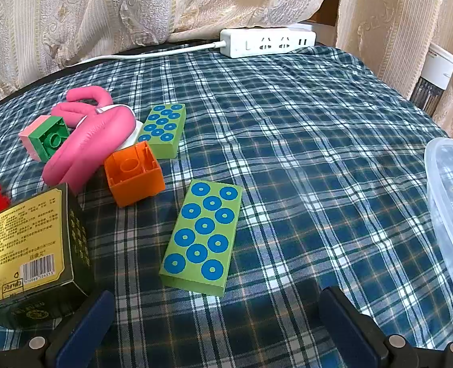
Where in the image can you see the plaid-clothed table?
(297, 177)

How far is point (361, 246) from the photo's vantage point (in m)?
0.13

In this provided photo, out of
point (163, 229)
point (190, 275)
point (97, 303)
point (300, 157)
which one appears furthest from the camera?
point (300, 157)

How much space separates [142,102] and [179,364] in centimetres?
23.8

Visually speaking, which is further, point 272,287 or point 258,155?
point 258,155

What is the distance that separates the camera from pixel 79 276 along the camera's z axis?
0.298ft

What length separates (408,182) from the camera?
0.17m

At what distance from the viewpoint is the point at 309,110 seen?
9.17 inches

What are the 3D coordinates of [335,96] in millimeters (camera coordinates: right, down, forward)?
(130, -109, 266)

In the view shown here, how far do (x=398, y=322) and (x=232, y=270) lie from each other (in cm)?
9.9

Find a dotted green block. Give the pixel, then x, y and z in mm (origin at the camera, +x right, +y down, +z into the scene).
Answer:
(202, 241), at (-11, 27, 115)

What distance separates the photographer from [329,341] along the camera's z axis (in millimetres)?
92

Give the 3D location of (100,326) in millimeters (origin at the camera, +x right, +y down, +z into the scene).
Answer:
(-52, 57, 80)

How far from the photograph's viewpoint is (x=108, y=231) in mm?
133

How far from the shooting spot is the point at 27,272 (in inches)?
3.14

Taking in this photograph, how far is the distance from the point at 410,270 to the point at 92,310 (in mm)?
172

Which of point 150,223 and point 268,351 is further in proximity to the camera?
point 150,223

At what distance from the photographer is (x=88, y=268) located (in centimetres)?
10.9

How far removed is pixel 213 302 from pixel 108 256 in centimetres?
6.3
